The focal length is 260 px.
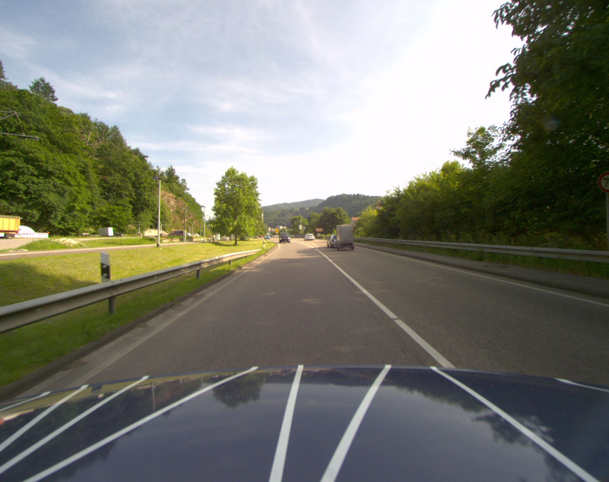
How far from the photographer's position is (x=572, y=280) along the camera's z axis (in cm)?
730

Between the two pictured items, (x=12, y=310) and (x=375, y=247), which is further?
(x=375, y=247)

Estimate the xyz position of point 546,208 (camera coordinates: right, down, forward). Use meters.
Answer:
(9.70, -1.32, 10.46)

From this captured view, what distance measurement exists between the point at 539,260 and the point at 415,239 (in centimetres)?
1339

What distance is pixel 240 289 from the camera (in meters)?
8.10

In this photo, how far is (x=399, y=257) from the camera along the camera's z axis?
16222mm

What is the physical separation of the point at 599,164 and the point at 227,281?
16584mm

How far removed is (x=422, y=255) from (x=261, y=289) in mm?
11197

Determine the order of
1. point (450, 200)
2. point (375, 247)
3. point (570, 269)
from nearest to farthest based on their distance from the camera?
point (570, 269)
point (450, 200)
point (375, 247)

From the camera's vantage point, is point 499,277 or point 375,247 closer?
point 499,277

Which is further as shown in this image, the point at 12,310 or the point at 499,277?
the point at 499,277

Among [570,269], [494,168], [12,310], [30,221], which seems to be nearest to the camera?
[12,310]

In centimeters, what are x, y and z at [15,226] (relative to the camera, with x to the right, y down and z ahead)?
(-4657, -234, 4095)

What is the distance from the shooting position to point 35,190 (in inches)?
2003

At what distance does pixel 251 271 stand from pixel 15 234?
52946 mm

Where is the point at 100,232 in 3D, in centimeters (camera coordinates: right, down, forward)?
(-5028, -211, 6287)

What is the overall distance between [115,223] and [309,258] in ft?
231

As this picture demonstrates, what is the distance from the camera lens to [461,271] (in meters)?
10.1

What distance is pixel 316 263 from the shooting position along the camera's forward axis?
48.9 feet

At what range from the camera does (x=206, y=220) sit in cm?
3182

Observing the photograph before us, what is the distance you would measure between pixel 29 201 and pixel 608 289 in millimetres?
79835

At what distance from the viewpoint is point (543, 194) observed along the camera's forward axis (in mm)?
11019

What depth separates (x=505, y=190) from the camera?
11359 millimetres
